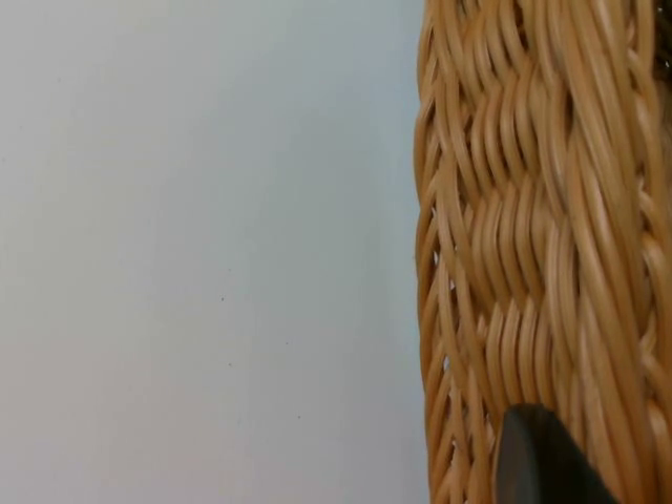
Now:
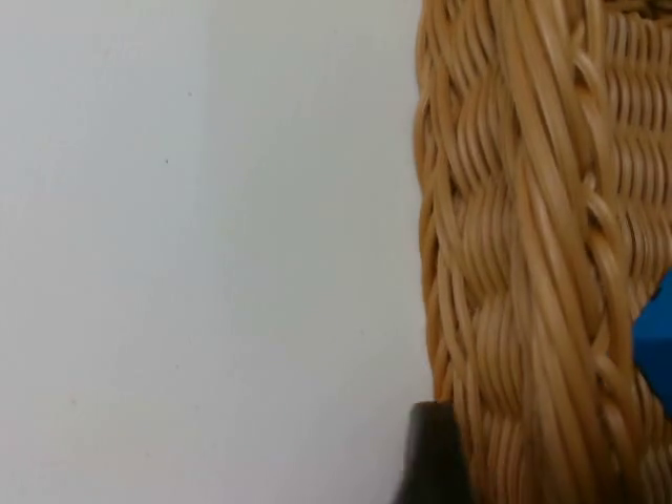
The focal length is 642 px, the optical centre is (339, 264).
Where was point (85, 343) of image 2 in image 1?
out of view
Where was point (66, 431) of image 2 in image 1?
out of view
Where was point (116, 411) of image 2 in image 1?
out of view
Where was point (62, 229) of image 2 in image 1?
out of view
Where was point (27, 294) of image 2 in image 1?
out of view
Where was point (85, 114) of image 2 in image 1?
out of view
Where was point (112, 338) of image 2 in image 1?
out of view
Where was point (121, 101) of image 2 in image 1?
out of view
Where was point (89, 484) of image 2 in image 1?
out of view
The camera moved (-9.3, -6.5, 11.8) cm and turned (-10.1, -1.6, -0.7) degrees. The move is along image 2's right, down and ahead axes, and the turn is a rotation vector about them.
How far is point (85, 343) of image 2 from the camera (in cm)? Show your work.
Match in image 1: out of view, so can't triangulate
Depth by eye ≈ 13.5 cm
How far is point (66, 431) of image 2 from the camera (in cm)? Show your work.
Match in image 1: out of view, so can't triangulate
Depth by eye ≈ 13.1 cm
